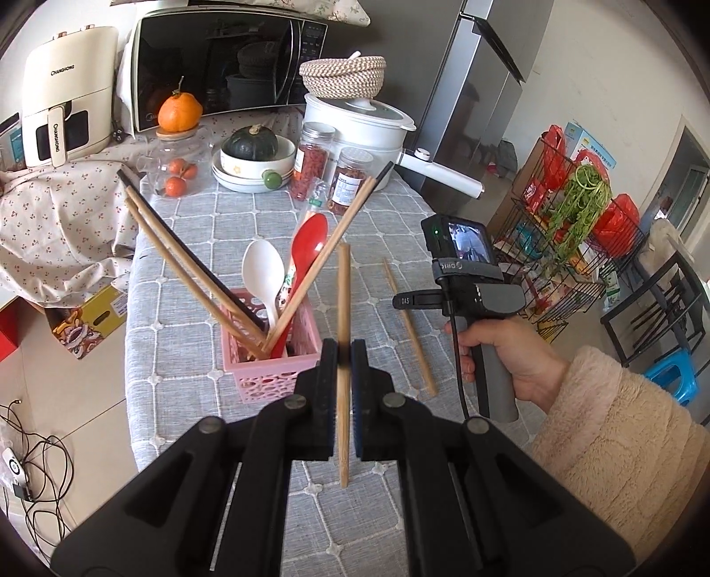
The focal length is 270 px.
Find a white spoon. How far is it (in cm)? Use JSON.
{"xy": [262, 265], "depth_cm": 21.1}
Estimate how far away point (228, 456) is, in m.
0.061
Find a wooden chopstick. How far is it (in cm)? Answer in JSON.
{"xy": [344, 249], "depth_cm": 14.9}
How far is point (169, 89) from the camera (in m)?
0.342
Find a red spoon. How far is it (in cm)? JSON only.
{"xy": [311, 235], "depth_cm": 21.0}
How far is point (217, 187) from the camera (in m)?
0.468
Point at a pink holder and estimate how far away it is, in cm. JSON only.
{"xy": [262, 381], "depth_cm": 21.1}
